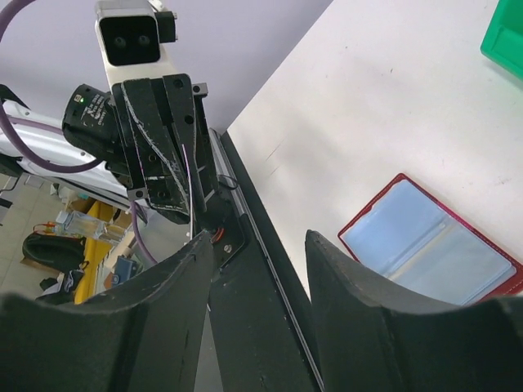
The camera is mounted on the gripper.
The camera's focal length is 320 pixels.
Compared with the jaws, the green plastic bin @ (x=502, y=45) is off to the right.
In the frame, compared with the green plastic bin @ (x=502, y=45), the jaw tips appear lower.
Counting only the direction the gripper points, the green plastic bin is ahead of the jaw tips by 21.9 cm.
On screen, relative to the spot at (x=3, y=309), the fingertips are higher.
